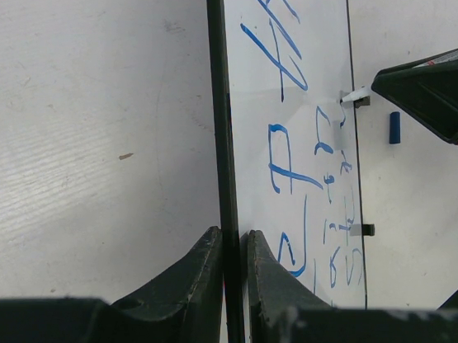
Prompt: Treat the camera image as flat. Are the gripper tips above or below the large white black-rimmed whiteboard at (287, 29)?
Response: The gripper tips appear below the large white black-rimmed whiteboard at (287, 29) in the camera image.

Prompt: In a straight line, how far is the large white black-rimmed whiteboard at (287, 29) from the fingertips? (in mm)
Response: Estimated at 130 mm.

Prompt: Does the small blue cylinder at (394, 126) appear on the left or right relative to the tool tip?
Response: Right, judging by the image.

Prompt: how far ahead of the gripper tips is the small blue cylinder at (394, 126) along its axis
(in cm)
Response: 27.5 cm in the pointing direction.

